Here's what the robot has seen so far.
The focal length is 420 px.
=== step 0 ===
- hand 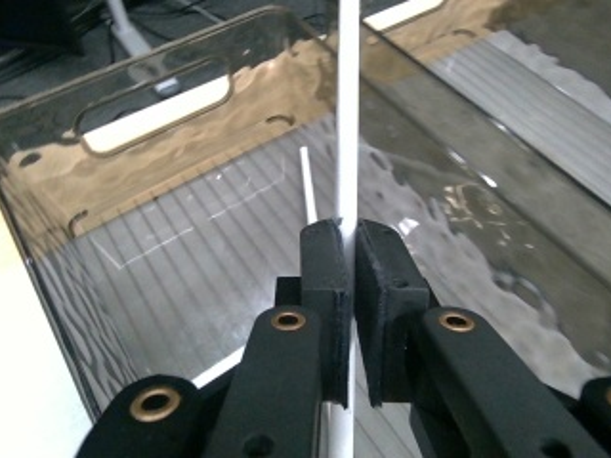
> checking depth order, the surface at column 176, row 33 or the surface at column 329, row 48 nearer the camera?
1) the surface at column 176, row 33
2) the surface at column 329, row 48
2
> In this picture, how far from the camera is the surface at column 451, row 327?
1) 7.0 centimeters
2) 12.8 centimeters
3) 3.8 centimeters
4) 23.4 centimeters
1
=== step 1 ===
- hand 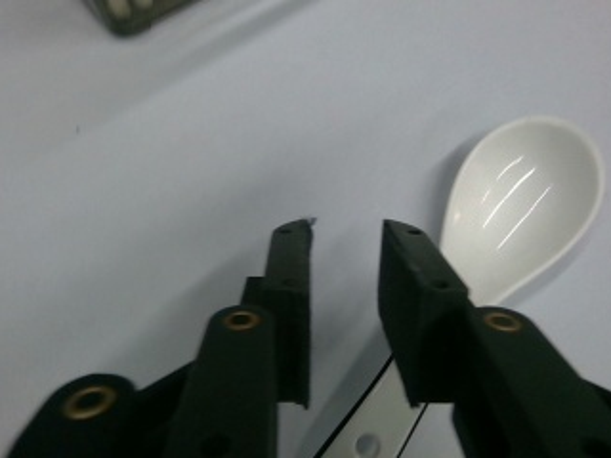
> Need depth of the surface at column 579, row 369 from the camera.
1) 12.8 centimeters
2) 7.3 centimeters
1
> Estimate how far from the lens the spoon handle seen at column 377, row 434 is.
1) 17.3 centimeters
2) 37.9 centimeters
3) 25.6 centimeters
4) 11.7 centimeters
4
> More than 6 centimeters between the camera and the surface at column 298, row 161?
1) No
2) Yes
2
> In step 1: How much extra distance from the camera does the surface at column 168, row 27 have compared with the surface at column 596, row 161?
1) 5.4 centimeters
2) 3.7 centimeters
2
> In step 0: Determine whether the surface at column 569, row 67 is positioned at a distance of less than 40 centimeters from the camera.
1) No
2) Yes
2
